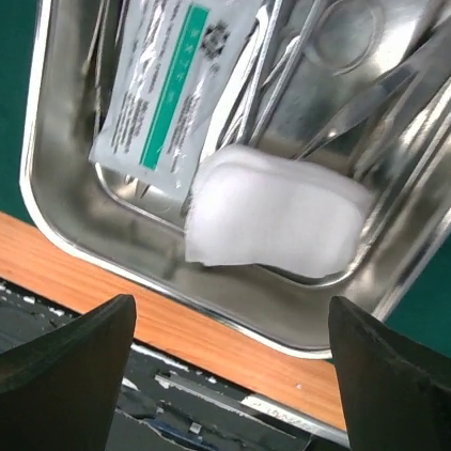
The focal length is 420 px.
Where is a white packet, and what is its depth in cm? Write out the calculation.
Position in the image: (183, 45)
Edges: (119, 60), (218, 99)
Size in the image = √((218 − 119)² + (99 − 60)²) = 106 px
Real size ≈ 4.6 cm
Depth = focal length × real size / size in the image = 420 × 4.6 / 106 = 18.2 cm
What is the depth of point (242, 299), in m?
0.202
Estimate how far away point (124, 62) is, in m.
0.178
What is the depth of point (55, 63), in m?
0.164
